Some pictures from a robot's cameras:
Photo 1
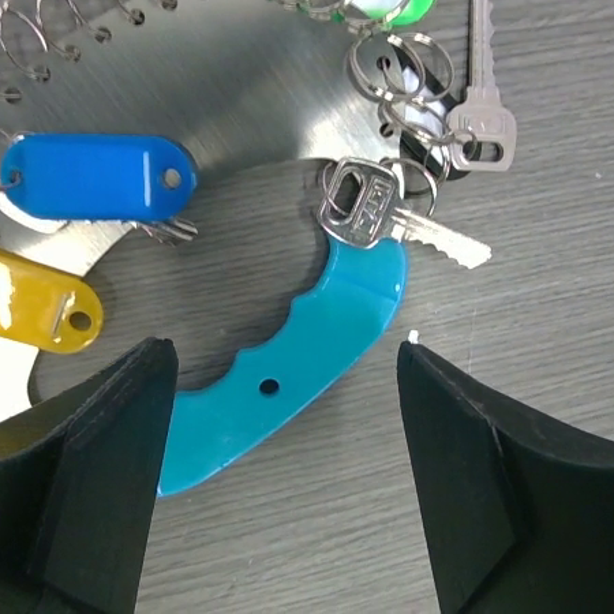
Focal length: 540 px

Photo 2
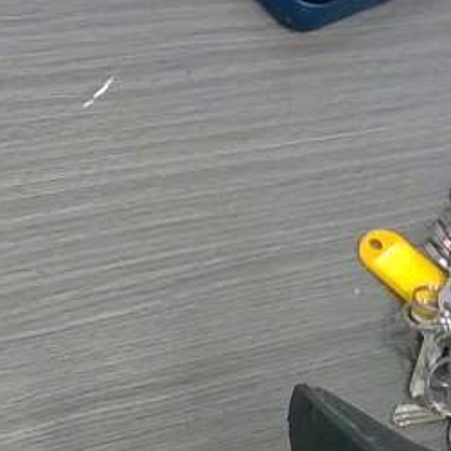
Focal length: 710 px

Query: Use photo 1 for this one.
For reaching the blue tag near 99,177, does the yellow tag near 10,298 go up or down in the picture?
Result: Up.
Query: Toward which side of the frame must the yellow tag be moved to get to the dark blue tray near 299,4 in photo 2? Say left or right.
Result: Left.
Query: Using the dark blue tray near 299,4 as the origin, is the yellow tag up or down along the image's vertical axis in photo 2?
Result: Down.
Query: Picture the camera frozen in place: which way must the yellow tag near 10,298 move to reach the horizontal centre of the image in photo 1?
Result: Right.
